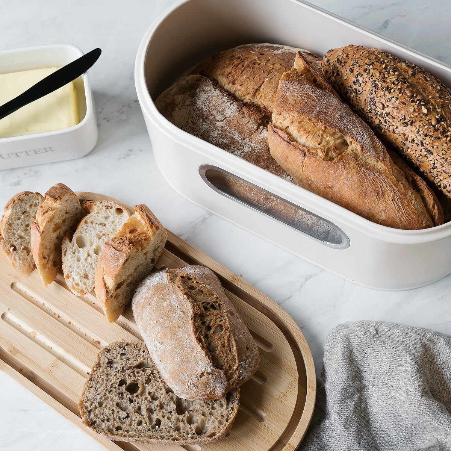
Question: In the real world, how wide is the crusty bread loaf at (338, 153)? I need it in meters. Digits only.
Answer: 0.07

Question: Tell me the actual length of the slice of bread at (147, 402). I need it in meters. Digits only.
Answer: 0.13

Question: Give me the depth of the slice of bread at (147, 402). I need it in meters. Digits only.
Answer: 0.62

